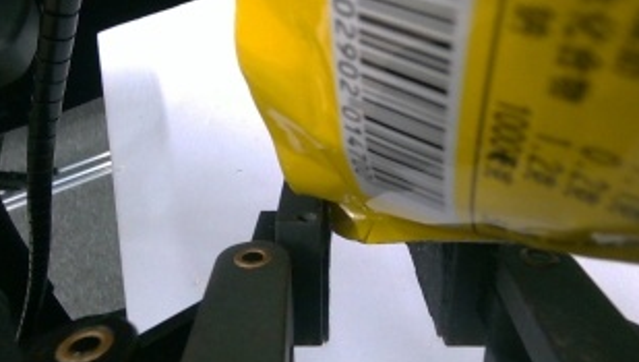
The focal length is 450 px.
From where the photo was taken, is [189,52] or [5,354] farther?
[189,52]

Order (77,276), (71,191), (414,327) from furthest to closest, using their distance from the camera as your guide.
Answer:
(71,191) > (77,276) > (414,327)

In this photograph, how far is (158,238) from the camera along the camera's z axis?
228mm

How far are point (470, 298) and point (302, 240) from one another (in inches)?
1.24

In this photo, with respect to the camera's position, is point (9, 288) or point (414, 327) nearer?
point (414, 327)

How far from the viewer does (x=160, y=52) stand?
0.325 metres

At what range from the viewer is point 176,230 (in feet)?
0.754

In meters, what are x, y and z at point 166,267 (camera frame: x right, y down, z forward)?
(-0.072, 0.041, 0.217)

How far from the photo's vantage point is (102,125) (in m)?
1.275

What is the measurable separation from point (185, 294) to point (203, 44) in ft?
0.627

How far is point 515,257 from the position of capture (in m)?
0.071

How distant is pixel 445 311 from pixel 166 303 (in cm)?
15.7

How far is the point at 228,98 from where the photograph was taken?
0.285 m

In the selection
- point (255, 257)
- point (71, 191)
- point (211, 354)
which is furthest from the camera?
point (71, 191)

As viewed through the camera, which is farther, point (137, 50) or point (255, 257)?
point (137, 50)

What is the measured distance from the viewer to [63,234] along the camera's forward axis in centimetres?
107.1

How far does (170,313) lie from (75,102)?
3.587ft

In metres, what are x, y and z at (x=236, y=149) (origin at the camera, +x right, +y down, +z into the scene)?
(-0.047, -0.018, 0.257)

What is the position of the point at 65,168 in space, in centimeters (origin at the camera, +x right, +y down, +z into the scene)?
(-66.6, -3.3, 119.5)

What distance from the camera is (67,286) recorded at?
98.8 centimetres

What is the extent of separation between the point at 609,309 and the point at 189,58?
0.305m

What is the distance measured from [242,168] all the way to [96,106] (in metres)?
1.255

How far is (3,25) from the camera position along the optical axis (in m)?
0.216
